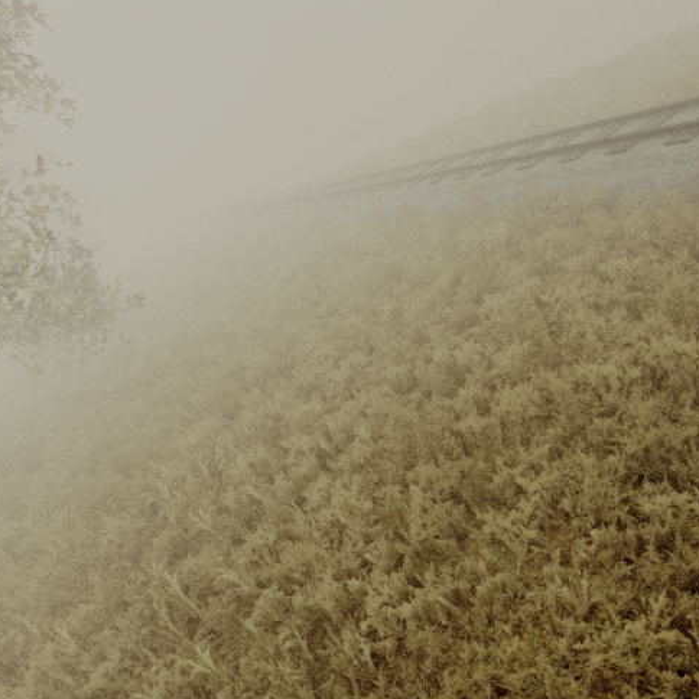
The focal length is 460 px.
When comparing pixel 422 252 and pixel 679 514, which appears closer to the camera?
pixel 679 514

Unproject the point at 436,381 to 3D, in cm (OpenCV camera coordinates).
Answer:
(127, 48, 654)

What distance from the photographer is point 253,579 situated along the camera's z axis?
4.94 m

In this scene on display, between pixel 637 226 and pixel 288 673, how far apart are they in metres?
7.68

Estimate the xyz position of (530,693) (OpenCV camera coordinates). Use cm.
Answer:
(130, 248, 307)

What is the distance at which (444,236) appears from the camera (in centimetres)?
1148

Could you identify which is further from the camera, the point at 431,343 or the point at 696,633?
the point at 431,343

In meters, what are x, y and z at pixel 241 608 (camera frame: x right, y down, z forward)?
(-1.14, 2.79, 4.88)

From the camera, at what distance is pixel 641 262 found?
255 inches

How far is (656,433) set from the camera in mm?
3963

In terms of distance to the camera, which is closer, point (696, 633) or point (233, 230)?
point (696, 633)

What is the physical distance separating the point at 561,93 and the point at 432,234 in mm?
12796

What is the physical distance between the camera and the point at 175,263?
27.9 metres

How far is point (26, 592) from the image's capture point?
20.4ft

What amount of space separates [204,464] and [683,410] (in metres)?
5.93

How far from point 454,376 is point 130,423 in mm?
7534

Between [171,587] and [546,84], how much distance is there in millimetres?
26234

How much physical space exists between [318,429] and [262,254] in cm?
1346

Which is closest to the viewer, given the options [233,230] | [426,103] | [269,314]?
[269,314]

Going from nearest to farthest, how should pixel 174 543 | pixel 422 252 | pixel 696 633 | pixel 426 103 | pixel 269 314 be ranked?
pixel 696 633 → pixel 174 543 → pixel 422 252 → pixel 269 314 → pixel 426 103

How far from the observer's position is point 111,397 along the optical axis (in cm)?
1262
